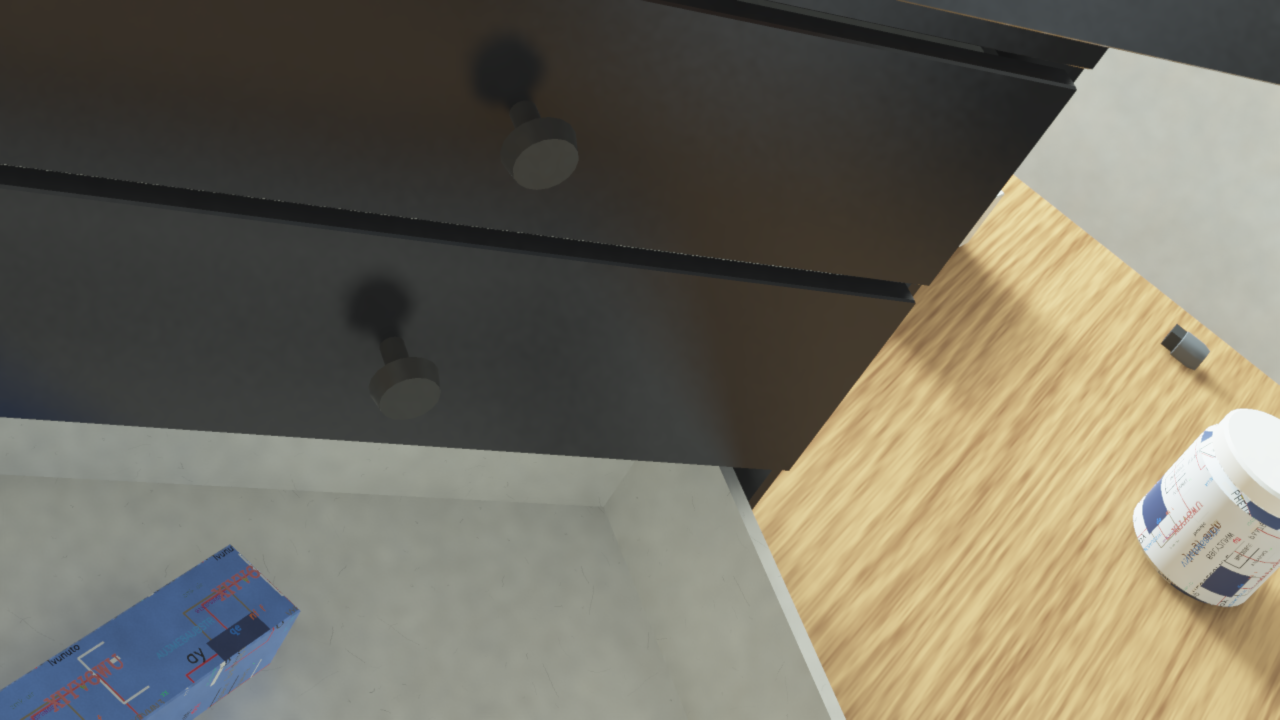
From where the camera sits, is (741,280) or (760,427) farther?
(760,427)

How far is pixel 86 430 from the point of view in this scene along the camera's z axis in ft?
3.08

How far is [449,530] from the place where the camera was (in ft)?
3.43

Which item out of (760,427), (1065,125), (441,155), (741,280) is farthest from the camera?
(1065,125)

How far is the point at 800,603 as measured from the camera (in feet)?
3.75

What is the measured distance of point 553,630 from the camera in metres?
1.03

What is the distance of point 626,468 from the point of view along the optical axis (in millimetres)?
1092

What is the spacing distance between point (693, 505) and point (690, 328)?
0.17 meters

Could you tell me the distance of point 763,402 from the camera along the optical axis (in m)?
0.95

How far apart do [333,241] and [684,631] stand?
0.33 m

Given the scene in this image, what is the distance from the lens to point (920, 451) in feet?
4.24

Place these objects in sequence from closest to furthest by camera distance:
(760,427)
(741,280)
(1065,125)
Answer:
(741,280) → (760,427) → (1065,125)

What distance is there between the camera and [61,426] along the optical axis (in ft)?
3.06

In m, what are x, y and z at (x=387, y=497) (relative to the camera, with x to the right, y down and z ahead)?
(-0.122, 0.066, 1.043)

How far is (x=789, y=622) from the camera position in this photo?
0.97 metres

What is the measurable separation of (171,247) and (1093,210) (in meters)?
1.21

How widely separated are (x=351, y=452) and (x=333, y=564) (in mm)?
53

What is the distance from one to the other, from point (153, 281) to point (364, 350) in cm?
9.7

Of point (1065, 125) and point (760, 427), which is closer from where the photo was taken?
point (760, 427)

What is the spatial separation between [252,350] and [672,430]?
0.679 ft

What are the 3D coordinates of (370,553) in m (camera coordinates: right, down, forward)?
(-0.126, 0.090, 1.012)

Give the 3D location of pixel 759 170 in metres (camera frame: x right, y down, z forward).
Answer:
(0.046, -0.073, 0.834)
